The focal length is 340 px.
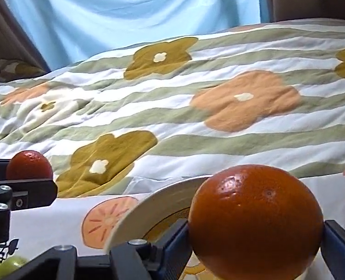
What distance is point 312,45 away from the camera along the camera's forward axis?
3.400 feet

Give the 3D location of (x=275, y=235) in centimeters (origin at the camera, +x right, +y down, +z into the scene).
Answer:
(3.6, 3.4, 11.4)

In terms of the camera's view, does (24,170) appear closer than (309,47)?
Yes

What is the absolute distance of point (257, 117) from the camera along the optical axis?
82.0 cm

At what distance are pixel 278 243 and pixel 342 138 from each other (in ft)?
2.093

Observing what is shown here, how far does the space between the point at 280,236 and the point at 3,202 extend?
147mm

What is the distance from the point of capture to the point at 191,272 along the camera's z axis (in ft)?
1.055

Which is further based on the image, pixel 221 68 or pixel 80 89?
pixel 80 89

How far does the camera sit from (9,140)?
3.755ft

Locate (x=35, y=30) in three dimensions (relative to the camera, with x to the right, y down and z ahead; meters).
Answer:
(-0.786, -0.590, 1.729)

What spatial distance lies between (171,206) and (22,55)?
170.3cm

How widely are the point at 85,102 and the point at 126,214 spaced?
88.0 cm

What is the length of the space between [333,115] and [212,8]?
3.353ft

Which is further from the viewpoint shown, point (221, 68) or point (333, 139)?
point (221, 68)

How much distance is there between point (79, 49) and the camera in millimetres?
1759

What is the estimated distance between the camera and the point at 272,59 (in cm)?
102.2

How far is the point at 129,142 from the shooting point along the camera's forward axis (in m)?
0.884

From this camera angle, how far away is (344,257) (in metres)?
0.092

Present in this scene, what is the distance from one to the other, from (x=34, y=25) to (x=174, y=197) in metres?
1.687

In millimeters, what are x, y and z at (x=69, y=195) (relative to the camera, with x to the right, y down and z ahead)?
(-262, 135, 820)

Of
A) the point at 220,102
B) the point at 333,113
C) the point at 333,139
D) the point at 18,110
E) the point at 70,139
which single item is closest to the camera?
the point at 333,139

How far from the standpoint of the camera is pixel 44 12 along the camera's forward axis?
1.666 metres

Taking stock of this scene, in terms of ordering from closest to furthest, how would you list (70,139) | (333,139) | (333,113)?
(333,139) < (333,113) < (70,139)
